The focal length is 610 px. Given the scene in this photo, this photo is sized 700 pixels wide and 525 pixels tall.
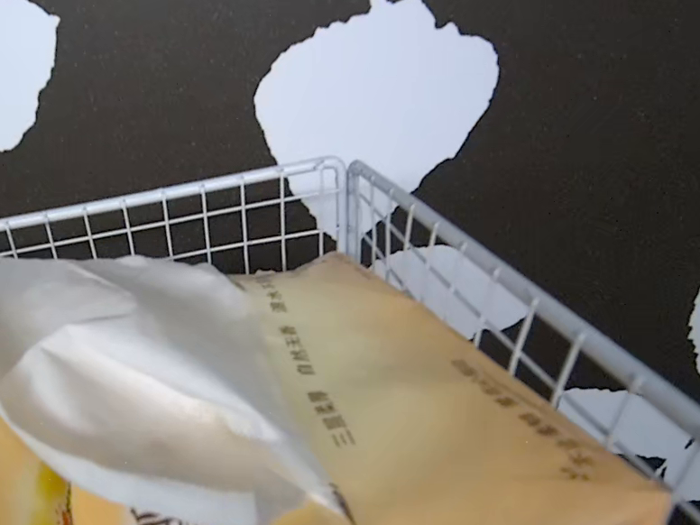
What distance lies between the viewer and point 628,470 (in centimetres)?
10.7

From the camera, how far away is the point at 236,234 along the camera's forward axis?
12.76 inches

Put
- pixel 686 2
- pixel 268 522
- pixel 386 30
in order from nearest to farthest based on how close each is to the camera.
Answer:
pixel 268 522
pixel 386 30
pixel 686 2

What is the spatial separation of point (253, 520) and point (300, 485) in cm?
1.2

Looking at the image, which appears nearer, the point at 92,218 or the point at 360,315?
the point at 360,315

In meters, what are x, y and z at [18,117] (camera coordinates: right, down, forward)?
(-0.159, -0.068, 0.277)

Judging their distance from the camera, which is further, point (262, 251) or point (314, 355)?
point (262, 251)

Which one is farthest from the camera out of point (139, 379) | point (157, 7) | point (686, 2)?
point (686, 2)

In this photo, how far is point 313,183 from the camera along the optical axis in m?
0.32

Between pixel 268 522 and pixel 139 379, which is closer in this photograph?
pixel 268 522

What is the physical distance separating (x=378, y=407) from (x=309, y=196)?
20.9cm

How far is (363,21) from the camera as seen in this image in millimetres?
295

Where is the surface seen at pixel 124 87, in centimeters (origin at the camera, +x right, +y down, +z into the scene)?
(-10.5, -7.8, 28.3)

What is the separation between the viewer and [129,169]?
0.30 meters

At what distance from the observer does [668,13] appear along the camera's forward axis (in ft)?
1.05

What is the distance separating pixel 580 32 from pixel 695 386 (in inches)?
7.98

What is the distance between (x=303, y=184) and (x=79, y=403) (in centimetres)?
22.1

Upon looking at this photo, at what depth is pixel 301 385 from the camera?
0.427 ft

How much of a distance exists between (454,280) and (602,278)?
0.07 meters

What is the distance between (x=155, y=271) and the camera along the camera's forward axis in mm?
163

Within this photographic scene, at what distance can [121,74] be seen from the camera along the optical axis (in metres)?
0.28

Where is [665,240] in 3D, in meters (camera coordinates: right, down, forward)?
(0.145, -0.005, 0.366)
